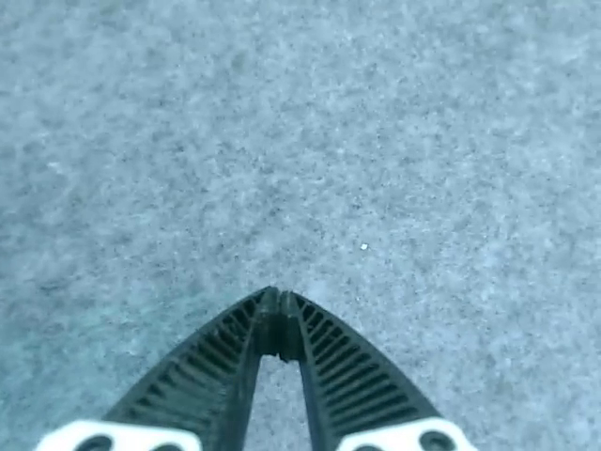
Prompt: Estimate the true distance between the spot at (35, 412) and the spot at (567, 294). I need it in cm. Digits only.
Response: 17.6

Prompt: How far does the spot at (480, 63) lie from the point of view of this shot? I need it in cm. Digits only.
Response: 15.8

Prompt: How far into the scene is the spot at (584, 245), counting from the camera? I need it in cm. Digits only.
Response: 14.9

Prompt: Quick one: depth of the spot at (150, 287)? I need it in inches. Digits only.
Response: 5.4

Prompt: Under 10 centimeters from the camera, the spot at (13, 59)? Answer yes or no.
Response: no

